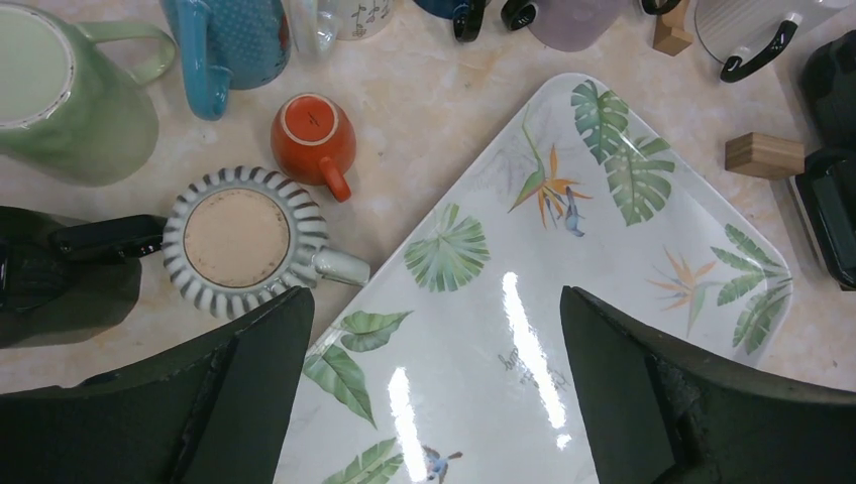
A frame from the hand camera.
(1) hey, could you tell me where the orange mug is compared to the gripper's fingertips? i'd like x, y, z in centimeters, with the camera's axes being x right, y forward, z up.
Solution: (-8.2, 14.5, 8.9)
